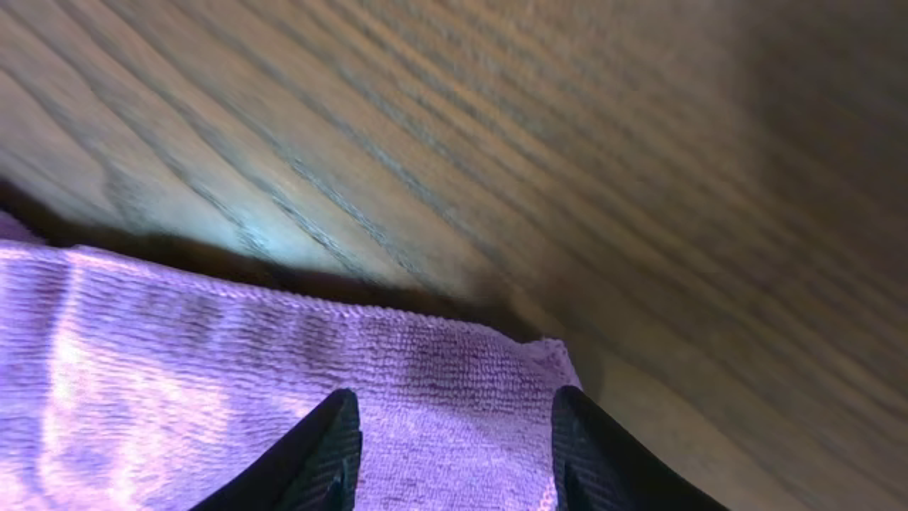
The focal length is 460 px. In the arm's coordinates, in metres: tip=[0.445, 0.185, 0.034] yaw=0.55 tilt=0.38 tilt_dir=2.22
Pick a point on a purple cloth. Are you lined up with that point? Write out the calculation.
Purple cloth: at (168, 364)
Going straight down, the gripper lands at: (453, 382)
Error right in the image ≈ -0.074 m
Error up in the image ≈ 0.004 m
Image right, in the arm's axes = (cos(yaw), sin(yaw)) = (cos(0.55), sin(0.55)) = (0.853, 0.523)
Image up, in the arm's axes = (-sin(yaw), cos(yaw)) = (-0.523, 0.853)
Move = error right × image right + error up × image up = -0.074 × (0.853, 0.523) + 0.004 × (-0.523, 0.853) = (-0.065, -0.035) m
Target = tip + move = (0.445, 0.185) + (-0.065, -0.035) = (0.380, 0.150) m
Distance to move = √((-0.065)² + (-0.035)²) = 0.074 m
Lined up (within 0.02 m)? 0.074 ≥ 0.02, so no
